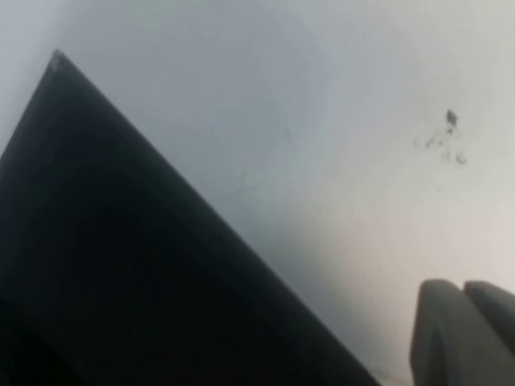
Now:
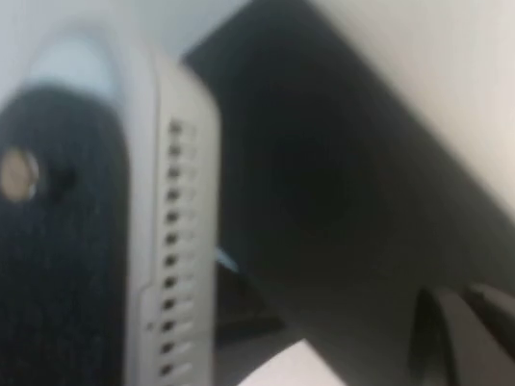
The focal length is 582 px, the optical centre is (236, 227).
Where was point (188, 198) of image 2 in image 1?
moved
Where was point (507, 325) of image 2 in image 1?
on the gripper
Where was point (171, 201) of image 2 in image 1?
moved
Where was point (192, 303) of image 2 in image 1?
out of view
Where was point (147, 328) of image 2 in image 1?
out of view
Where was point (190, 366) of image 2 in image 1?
out of view
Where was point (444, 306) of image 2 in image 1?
on the gripper
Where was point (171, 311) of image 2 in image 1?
out of view
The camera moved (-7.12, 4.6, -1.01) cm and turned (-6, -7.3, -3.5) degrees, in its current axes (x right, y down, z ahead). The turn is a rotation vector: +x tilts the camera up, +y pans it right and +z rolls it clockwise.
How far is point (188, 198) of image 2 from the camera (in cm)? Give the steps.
Same point in image 1: it moved, so can't triangulate
Depth by eye: about 9.2 cm
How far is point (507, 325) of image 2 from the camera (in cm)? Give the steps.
Same point in image 1: it moves with the camera, so can't triangulate
Depth by eye: about 9.8 cm
